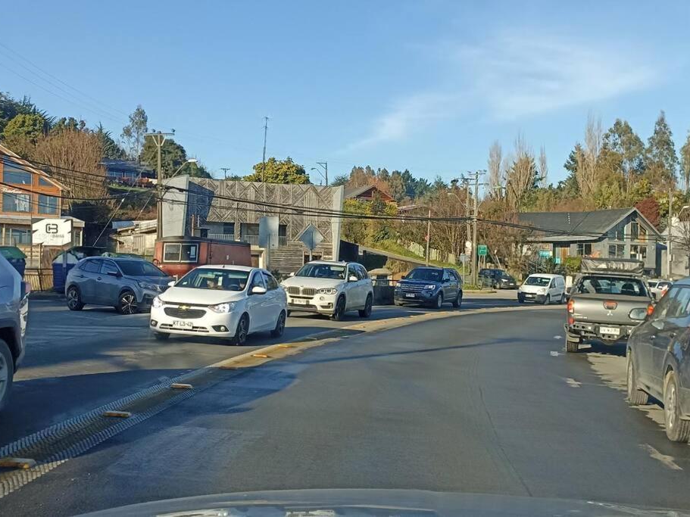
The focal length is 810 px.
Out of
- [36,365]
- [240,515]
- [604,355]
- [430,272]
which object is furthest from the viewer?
[430,272]

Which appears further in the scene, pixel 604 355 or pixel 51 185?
pixel 51 185

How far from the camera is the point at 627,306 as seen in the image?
16514 millimetres

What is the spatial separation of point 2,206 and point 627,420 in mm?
58890

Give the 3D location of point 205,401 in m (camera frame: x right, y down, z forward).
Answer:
(-1.65, 1.69, 9.55)

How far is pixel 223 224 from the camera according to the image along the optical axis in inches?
2571

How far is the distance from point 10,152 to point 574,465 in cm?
5598

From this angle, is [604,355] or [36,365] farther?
[604,355]

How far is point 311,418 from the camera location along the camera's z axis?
8.89m

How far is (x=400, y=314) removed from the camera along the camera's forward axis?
28.7 meters

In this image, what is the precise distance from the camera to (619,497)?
20.1 feet

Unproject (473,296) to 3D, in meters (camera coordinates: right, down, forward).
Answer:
(8.19, 2.43, 52.15)

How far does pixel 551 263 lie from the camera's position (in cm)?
7315

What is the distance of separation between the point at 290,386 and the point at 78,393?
282 cm

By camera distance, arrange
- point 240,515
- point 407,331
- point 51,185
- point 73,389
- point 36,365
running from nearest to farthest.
point 240,515 → point 73,389 → point 36,365 → point 407,331 → point 51,185

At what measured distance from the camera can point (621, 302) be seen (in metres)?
16.6

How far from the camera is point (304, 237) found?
2905cm

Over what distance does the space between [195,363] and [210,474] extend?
6.77 meters

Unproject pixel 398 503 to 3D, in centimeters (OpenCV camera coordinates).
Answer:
(25, 118, 391)

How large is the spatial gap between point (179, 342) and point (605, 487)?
1073 cm

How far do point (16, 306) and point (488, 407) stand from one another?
5.69m

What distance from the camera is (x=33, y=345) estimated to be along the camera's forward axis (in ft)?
46.9

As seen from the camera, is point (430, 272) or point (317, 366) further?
point (430, 272)
